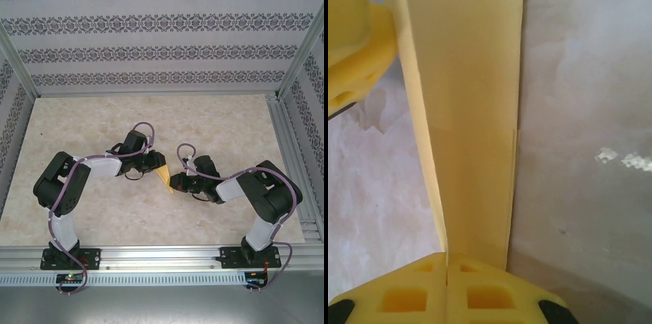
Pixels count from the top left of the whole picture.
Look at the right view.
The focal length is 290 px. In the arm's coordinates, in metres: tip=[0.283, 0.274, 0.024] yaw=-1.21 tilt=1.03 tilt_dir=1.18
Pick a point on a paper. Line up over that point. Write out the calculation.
Paper: pixel (469, 124)
Spot straight below the gripper: (482, 262)
Gap right in the picture ~ 0.013 m (measured parallel to the ground, though from here the point appears left of the landing spot)
Gap up in the picture ~ 0.044 m
Picture right, in the arm's axes = (cos(yaw), sin(yaw)) = (cos(-1.21), sin(-1.21)) = (0.353, -0.936)
Picture up, in the arm's axes = (-sin(yaw), cos(yaw)) = (0.936, 0.353)
Move = gap right * picture right + gap up * picture up = 0.013 * (0.353, -0.936) + 0.044 * (0.936, 0.353) = (0.046, 0.003) m
New position = tip + move = (0.283, 0.274) + (0.046, 0.003) = (0.329, 0.277) m
Distance to move = sqrt(0.046**2 + 0.003**2) = 0.046 m
Lined up before moving (within 0.02 m)? 0.046 >= 0.02, so no
